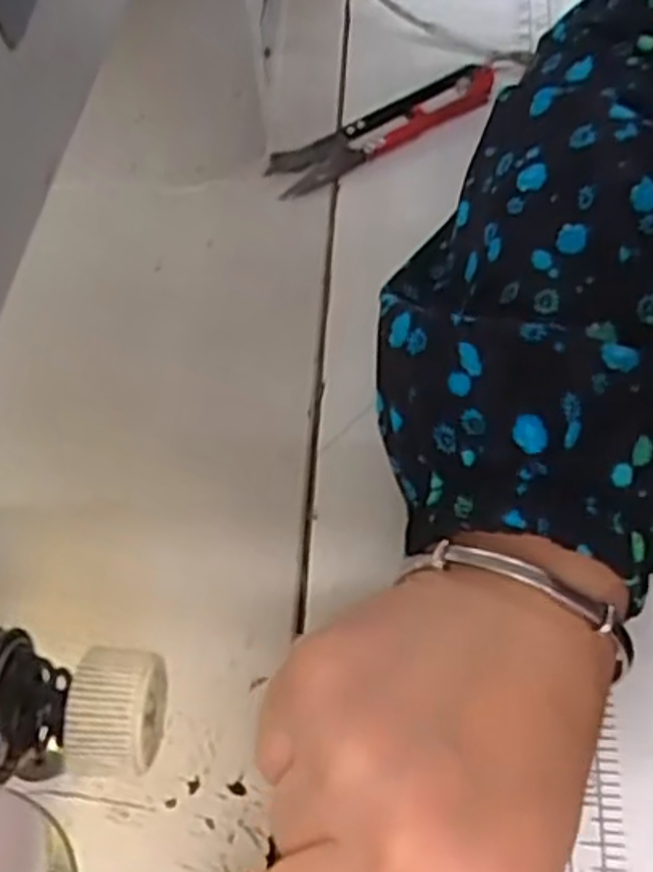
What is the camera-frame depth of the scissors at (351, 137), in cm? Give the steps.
Edge pixels: (266, 176), (494, 71)
True size parallel to the image plane: about 10.4 cm
Size in the image = sqrt((494 - 266)^2 + (176 - 71)^2) = 251 px
Focal length: about 890 px
Depth = focal length * true size / size in the image = 890 * 10.4 / 251 = 36.9 cm
